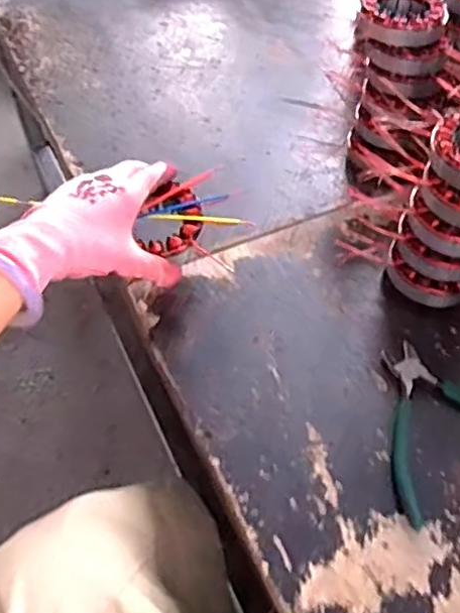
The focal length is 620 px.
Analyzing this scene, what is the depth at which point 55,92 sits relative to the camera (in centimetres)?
80.9

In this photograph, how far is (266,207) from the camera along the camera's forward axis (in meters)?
0.647

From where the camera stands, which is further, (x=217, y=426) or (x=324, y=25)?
(x=324, y=25)

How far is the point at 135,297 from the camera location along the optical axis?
588mm

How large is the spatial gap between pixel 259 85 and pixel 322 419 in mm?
505

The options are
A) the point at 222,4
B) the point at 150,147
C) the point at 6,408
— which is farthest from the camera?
the point at 6,408

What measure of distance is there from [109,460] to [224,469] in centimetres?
70.1

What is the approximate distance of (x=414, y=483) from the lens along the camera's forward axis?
1.514ft

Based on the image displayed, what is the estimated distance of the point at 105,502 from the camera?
50.5 centimetres

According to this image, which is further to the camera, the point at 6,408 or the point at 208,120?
the point at 6,408

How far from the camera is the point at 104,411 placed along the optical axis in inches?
46.43

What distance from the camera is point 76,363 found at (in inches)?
47.83

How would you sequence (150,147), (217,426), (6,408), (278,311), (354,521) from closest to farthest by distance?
1. (354,521)
2. (217,426)
3. (278,311)
4. (150,147)
5. (6,408)

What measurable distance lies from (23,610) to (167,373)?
0.592 feet

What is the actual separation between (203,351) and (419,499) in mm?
211

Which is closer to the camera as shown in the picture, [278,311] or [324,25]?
[278,311]

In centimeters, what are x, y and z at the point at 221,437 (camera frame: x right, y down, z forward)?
(-0.2, 9.6, 49.4)

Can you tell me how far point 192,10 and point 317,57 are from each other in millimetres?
234

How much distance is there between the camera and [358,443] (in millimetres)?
486

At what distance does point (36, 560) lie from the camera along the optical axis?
0.453 m

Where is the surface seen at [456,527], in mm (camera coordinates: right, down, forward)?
(164, 157, 445)

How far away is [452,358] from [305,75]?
0.478m

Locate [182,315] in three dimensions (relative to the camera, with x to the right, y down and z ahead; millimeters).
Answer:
(-38, 4, 574)
